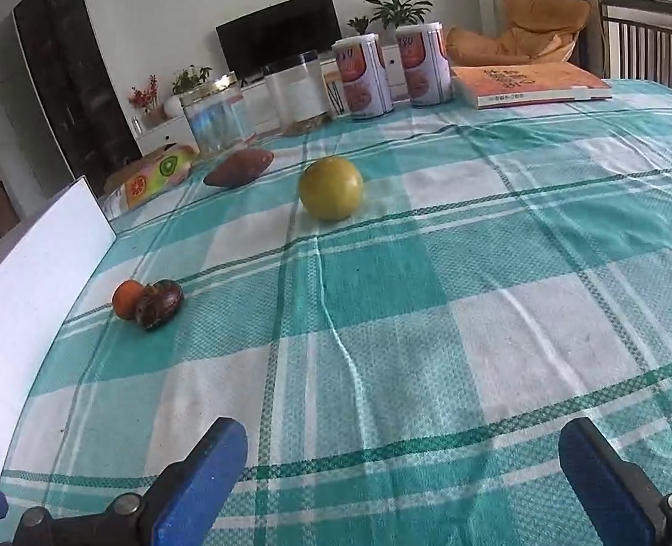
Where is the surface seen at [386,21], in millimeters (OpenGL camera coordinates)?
(271, 1791, -2305)

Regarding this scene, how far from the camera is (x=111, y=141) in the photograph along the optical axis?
9.021ft

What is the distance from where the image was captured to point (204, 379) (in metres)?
0.208

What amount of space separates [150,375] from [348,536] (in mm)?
169

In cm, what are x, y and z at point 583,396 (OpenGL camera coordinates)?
(10.1, -5.0, -12.9)

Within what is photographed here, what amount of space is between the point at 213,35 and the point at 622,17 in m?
2.720

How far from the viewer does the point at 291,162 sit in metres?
0.444

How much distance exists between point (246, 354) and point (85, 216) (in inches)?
13.90

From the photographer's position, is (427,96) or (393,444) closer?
(393,444)

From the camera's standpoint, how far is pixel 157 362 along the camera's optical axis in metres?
0.234

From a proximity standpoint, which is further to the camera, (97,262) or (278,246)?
(97,262)

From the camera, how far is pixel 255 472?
0.151 m

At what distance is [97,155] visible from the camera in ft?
9.180

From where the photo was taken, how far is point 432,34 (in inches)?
16.99

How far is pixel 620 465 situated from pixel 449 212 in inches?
8.62

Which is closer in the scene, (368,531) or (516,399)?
(368,531)

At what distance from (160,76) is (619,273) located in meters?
3.283

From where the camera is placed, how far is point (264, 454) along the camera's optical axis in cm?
15.7

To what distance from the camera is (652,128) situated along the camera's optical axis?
1.003 feet

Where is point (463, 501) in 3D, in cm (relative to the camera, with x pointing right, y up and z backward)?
(4.4, -8.2, -11.5)

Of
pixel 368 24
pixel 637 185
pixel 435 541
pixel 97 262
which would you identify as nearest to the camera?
pixel 435 541

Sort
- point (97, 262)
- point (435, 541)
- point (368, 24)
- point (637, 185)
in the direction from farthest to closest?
point (368, 24) > point (97, 262) > point (637, 185) > point (435, 541)

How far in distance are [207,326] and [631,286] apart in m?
0.258
